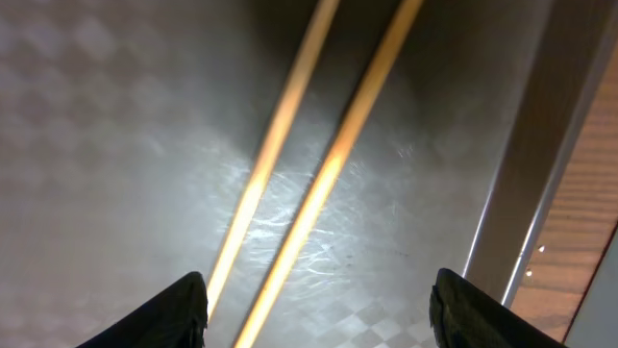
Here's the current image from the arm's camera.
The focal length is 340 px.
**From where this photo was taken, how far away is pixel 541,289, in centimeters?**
15.8

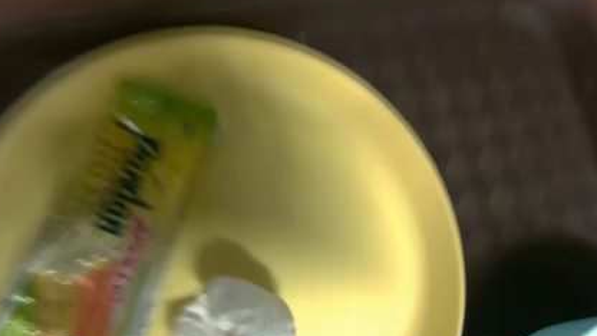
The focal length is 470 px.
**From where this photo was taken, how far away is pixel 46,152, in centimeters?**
16.1

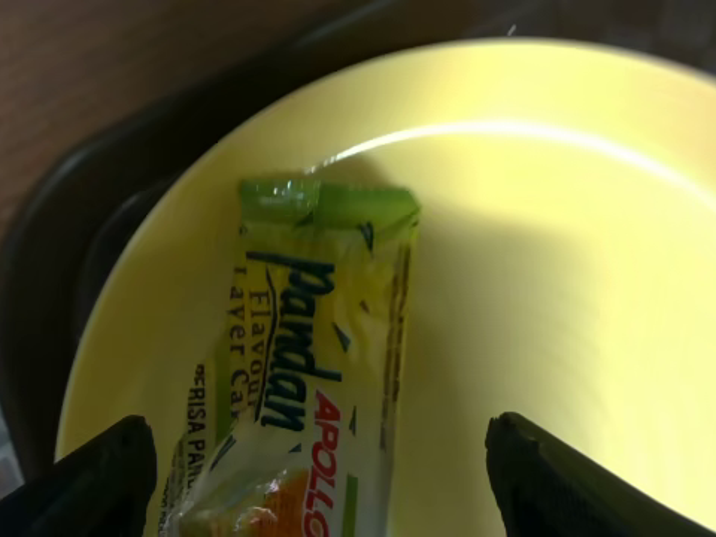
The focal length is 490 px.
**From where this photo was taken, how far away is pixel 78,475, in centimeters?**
6.7

